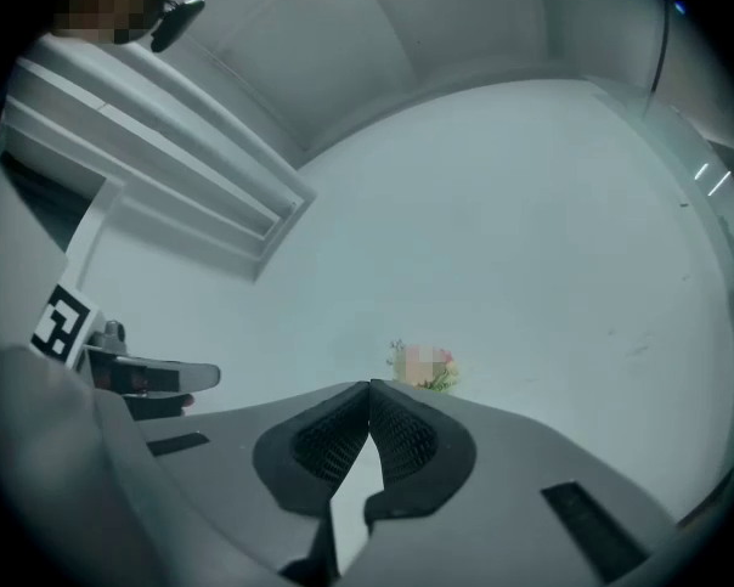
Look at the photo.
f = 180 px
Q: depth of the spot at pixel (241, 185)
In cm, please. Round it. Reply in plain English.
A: The range from the camera to the spot at pixel (241, 185) is 87 cm.
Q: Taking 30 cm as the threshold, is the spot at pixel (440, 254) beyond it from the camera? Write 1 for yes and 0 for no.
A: 1
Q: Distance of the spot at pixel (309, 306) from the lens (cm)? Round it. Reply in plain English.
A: Relative to the camera, the spot at pixel (309, 306) sits at a depth of 80 cm.
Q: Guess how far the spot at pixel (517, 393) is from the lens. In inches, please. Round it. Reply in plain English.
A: Looking through the camera, the spot at pixel (517, 393) is about 15 in away.
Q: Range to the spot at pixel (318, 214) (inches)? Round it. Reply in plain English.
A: The spot at pixel (318, 214) sits 38 in from the camera.
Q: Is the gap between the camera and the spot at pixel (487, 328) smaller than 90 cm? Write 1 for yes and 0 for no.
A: 1
